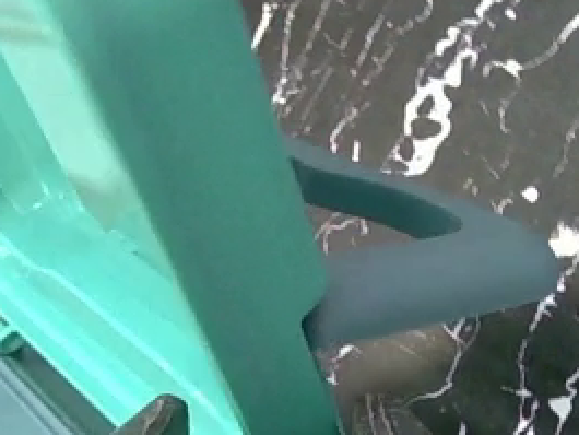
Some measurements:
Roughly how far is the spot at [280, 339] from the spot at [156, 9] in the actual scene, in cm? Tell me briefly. The spot at [156, 9] lies at a distance from the spot at [280, 339] of about 5.3 cm.
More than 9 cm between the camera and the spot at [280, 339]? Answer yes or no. yes
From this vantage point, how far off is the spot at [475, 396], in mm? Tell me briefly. The spot at [475, 396] has a depth from the camera of 311 mm.
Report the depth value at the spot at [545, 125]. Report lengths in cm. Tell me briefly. The spot at [545, 125] lies at roughly 33.3 cm from the camera.
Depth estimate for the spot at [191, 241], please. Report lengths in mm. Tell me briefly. Seen from the camera, the spot at [191, 241] lies at a depth of 118 mm.
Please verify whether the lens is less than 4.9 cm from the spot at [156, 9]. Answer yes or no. no
